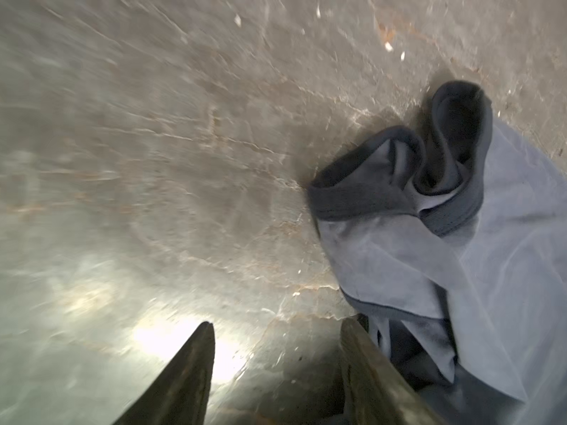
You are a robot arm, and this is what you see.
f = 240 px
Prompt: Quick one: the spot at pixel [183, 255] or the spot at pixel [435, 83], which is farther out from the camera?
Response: the spot at pixel [435, 83]

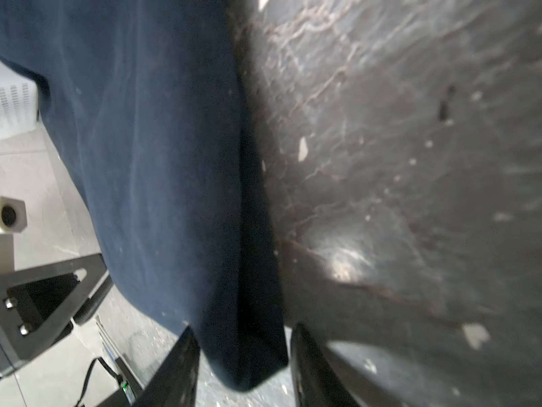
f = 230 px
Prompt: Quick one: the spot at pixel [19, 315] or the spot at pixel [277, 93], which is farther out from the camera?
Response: the spot at pixel [19, 315]

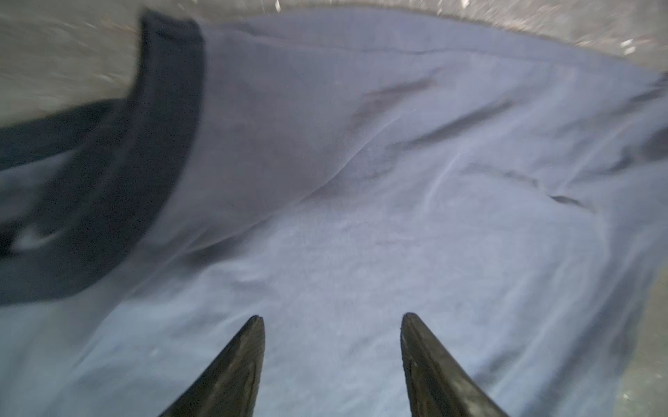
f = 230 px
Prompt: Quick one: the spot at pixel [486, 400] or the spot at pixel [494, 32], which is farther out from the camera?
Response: the spot at pixel [494, 32]

